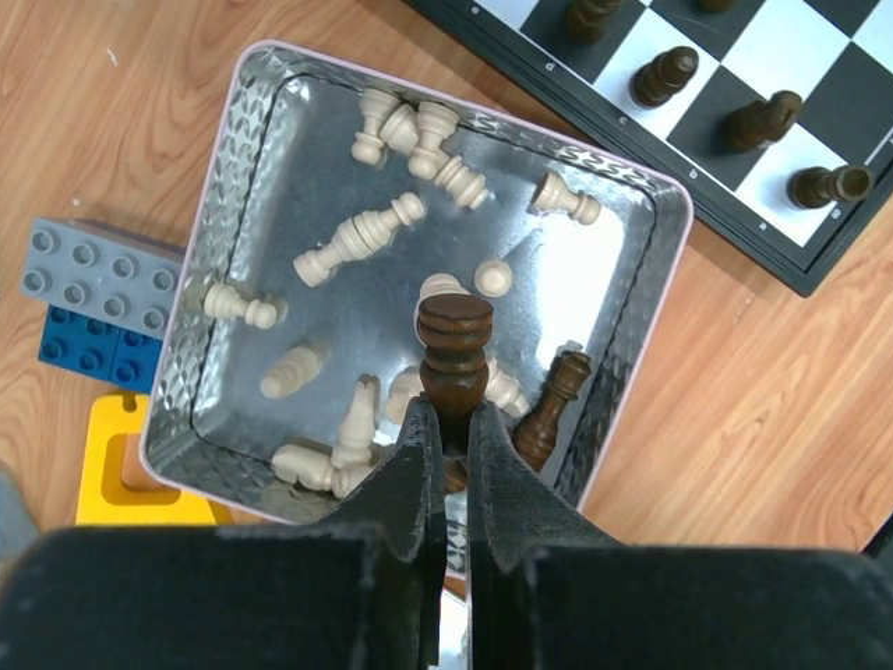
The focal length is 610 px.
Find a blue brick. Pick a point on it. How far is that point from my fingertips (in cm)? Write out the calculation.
Where the fingertips would meet: pixel (458, 411), depth ≈ 14.9 cm
Blue brick: pixel (77, 348), depth ≈ 25.8 cm
Forward = object depth - fingertip depth = 25.8 - 14.9 = 10.9 cm
Right of the fingertips ≈ -16.5 cm
Down from the fingertips ≈ -1.4 cm
Distance = √(forward² + right² + down²) = √(10.9² + (-16.5)² + (-1.4)²) = 19.8 cm
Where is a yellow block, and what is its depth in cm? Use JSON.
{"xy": [110, 505], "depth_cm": 27.3}
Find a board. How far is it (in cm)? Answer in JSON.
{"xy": [882, 62], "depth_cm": 23.1}
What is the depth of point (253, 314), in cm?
25.4
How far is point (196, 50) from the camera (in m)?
0.255
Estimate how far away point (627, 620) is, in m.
0.032
